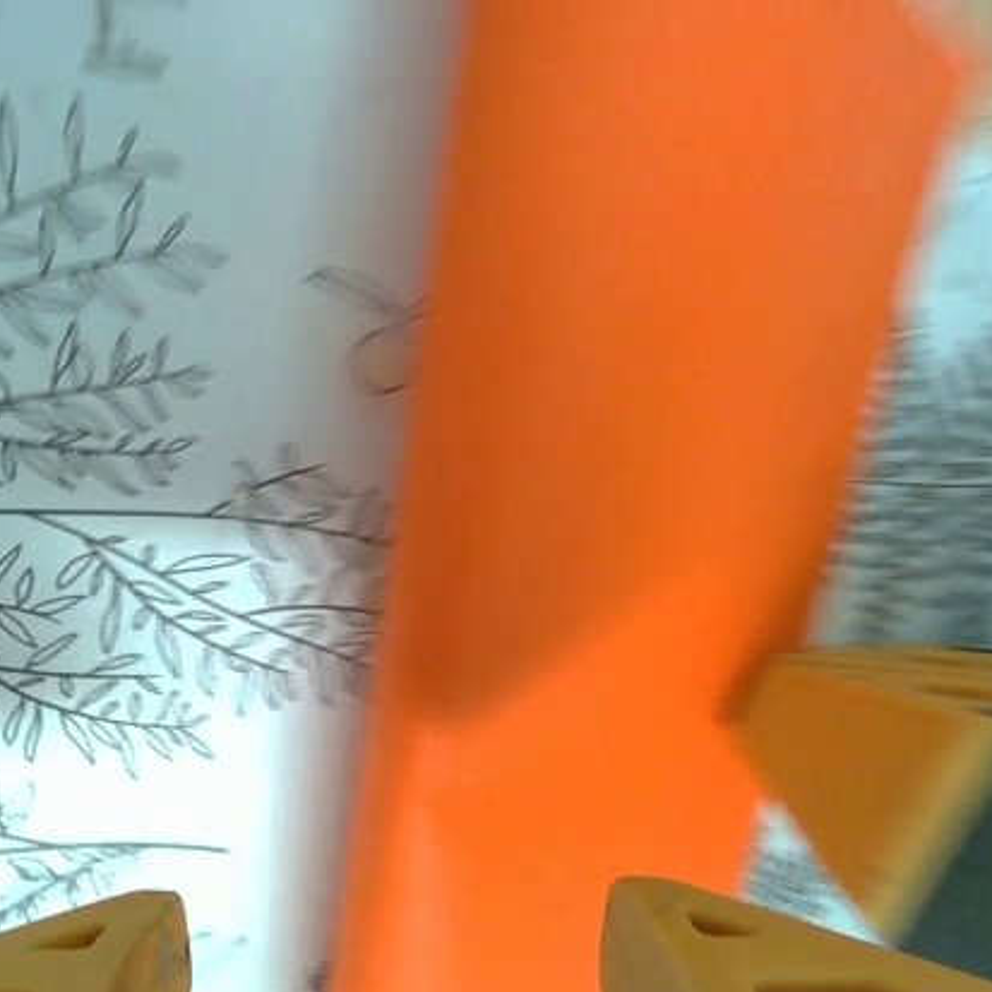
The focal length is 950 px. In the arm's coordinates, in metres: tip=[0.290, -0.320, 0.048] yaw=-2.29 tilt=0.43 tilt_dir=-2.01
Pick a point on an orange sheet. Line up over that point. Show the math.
Orange sheet: at (680, 214)
Where the gripper would land: (274, 749)
Error right in the picture ~ 0.059 m
Error up in the picture ~ 0.068 m
Picture right, in the arm's axes = (cos(yaw), sin(yaw)) = (cos(-2.29), sin(-2.29)) = (-0.659, -0.752)
Picture up, in the arm's axes = (-sin(yaw), cos(yaw)) = (0.752, -0.659)
Move = error right * picture right + error up * picture up = 0.059 * (-0.659, -0.752) + 0.068 * (0.752, -0.659) = (0.012, -0.089) m
New position = tip + move = (0.290, -0.320) + (0.012, -0.089) = (0.302, -0.409) m
Distance to move = sqrt(0.012**2 + (-0.089)**2) = 0.090 m
Already lined up (within 0.02 m)? 0.090 >= 0.02, so no
